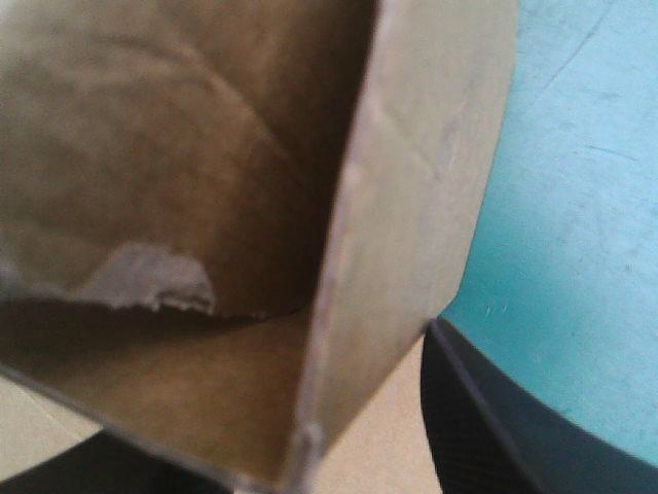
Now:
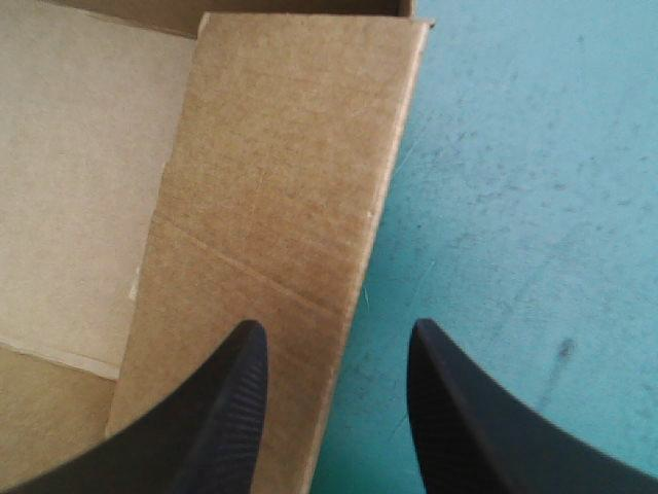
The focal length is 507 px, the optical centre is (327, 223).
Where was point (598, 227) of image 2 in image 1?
out of view
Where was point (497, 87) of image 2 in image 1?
out of view
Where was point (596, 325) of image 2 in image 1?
out of view
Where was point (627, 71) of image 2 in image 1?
out of view
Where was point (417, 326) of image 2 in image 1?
on the gripper
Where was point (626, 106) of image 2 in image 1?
out of view
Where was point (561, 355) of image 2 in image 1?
out of view
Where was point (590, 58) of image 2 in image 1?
out of view
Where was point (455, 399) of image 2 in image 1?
on the gripper
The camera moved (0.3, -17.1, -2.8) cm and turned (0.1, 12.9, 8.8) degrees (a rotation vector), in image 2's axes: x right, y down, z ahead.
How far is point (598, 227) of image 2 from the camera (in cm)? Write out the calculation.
Same point in image 1: out of view, so can't triangulate
Depth ≈ 23.5 cm
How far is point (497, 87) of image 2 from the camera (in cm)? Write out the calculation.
Same point in image 1: out of view, so can't triangulate
Depth ≈ 23.8 cm
